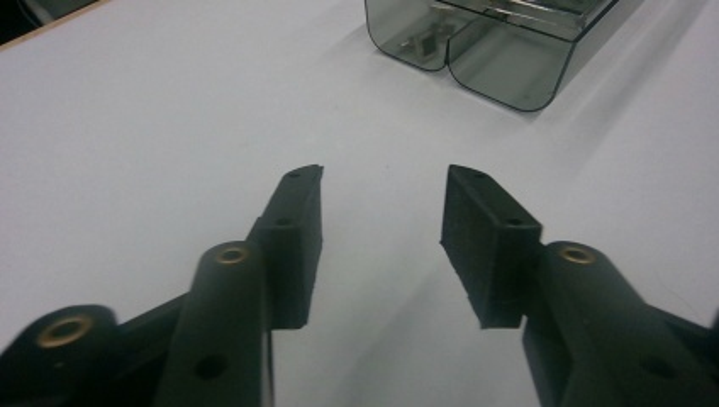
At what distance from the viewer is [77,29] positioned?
306 mm

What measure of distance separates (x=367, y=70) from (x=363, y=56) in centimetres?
1.6

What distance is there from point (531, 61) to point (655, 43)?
11.0cm

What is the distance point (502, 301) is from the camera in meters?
0.082

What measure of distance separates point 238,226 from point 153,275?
0.041m

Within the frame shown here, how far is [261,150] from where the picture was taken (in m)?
0.199

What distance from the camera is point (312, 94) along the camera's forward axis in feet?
0.731

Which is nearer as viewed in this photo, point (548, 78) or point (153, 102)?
point (548, 78)

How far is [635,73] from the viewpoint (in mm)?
203

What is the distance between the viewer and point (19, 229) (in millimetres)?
182

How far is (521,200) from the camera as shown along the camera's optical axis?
16.3 centimetres

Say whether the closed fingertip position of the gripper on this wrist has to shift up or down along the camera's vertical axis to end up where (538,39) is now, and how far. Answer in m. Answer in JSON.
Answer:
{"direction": "up", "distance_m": 0.074}

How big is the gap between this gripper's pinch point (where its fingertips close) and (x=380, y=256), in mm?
46

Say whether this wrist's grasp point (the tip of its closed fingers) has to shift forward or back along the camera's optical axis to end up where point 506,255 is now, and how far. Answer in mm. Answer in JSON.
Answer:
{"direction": "back", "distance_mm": 33}

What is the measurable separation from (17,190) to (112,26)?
175 mm

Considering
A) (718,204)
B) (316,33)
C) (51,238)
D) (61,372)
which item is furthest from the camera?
(316,33)

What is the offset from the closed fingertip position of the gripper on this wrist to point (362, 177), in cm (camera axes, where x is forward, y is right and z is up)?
(6.9, -0.9, 1.5)

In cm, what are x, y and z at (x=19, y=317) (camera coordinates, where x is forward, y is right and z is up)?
(15.4, -14.3, -4.8)

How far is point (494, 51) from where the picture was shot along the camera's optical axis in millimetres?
180

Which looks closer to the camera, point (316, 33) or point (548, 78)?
point (548, 78)

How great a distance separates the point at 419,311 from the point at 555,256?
7.4 centimetres

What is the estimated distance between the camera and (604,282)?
6.6 centimetres

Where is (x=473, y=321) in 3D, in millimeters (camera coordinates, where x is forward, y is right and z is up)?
(134, 42, -43)

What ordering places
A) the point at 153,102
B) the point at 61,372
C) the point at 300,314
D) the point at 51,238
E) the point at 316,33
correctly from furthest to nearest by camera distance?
the point at 316,33 → the point at 153,102 → the point at 51,238 → the point at 300,314 → the point at 61,372

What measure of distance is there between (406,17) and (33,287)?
22.5 cm

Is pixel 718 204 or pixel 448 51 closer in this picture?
pixel 718 204

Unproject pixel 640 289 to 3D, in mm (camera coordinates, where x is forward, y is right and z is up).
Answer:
(134, 103, -31)
